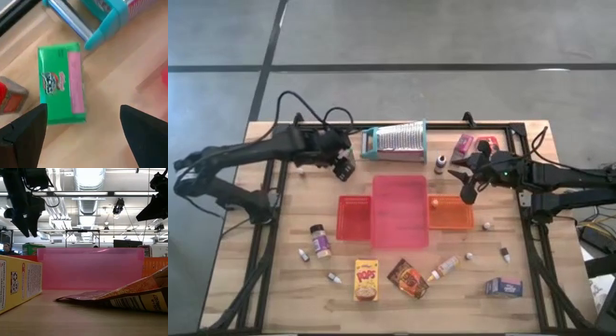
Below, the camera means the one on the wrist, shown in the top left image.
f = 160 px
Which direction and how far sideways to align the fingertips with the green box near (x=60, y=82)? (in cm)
My estimate is 1.8 cm to the left.

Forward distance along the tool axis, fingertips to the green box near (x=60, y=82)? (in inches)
About 1.2 in.

